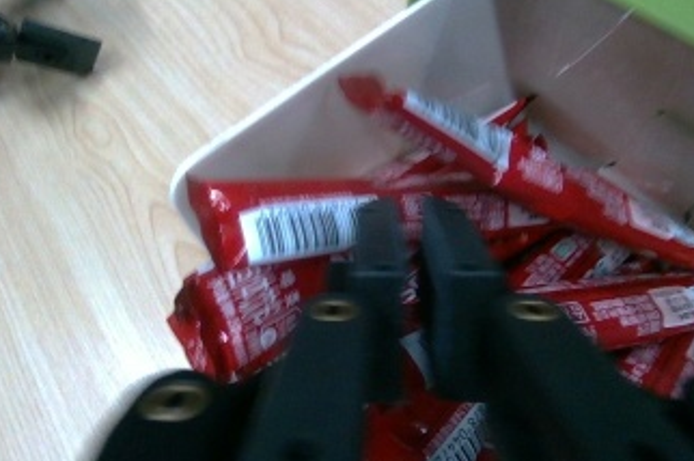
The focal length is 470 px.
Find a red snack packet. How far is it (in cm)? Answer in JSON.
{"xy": [563, 192], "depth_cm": 11.3}
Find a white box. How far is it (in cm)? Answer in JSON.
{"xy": [649, 115], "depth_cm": 14.3}
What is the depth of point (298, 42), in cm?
28.4
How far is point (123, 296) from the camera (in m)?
0.211
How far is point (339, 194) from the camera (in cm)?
9.6
